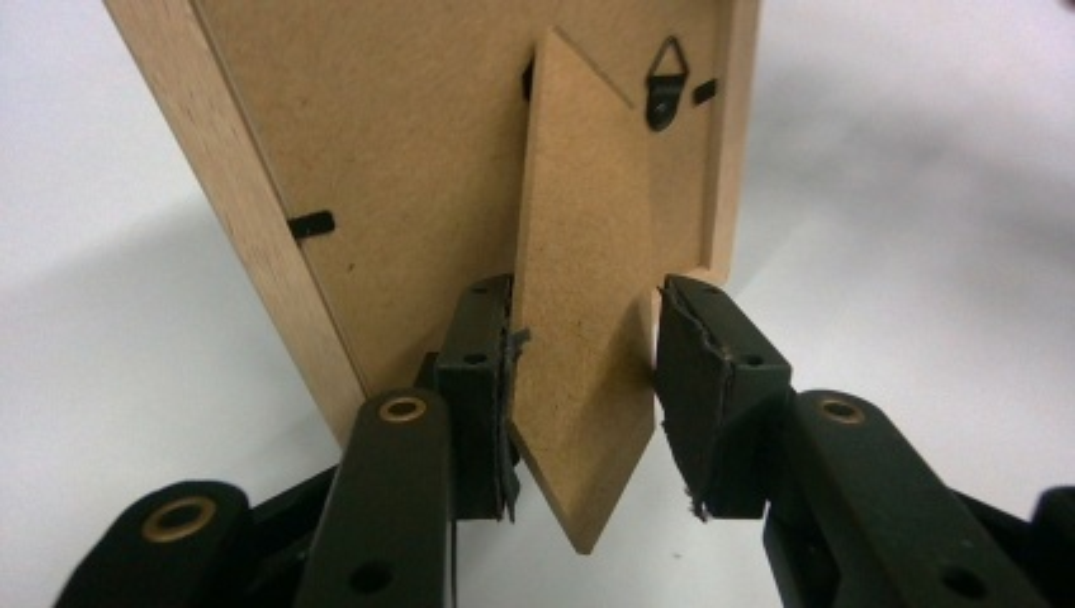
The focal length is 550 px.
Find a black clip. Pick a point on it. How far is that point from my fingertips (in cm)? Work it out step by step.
Where the fingertips would meet: pixel (584, 340), depth ≈ 11.4 cm
Black clip: pixel (665, 84), depth ≈ 13.9 cm
Forward = object depth - fingertip depth = 13.9 - 11.4 = 2.5 cm
Right of the fingertips ≈ 2.3 cm
Down from the fingertips ≈ -6.3 cm
Distance = √(forward² + right² + down²) = √(2.5² + 2.3² + (-6.3)²) = 7.2 cm
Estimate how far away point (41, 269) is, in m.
0.158
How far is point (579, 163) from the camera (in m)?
0.115
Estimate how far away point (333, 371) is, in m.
0.115
